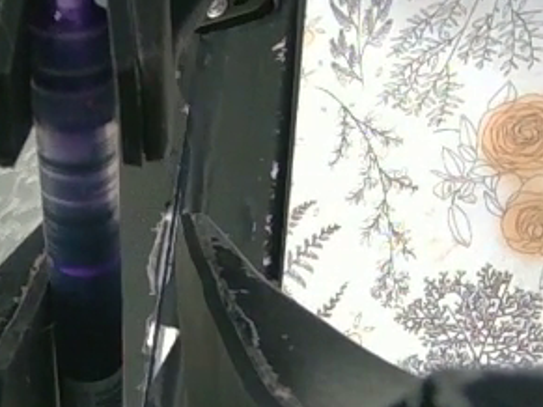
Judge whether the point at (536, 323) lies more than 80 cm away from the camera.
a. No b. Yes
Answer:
a
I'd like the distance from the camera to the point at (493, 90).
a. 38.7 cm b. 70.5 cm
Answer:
a
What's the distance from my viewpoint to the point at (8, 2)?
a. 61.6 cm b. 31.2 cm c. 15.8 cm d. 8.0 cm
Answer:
d
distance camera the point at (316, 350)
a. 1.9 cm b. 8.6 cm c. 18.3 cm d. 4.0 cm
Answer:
b
